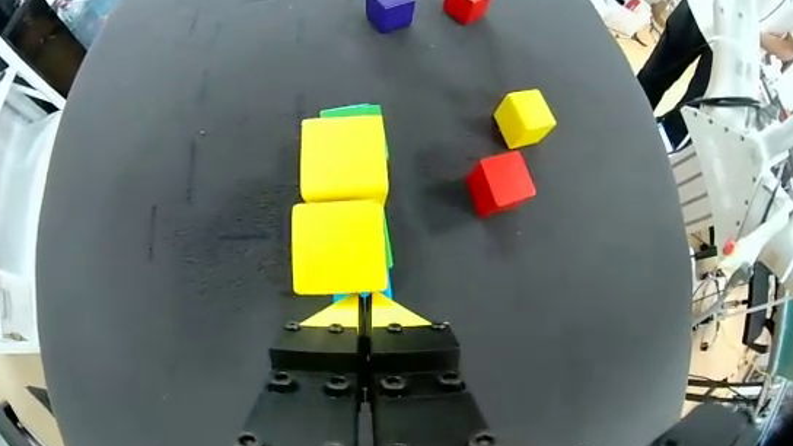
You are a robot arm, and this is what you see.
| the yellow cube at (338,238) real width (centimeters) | 3.3 |
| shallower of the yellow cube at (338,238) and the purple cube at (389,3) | yellow cube |
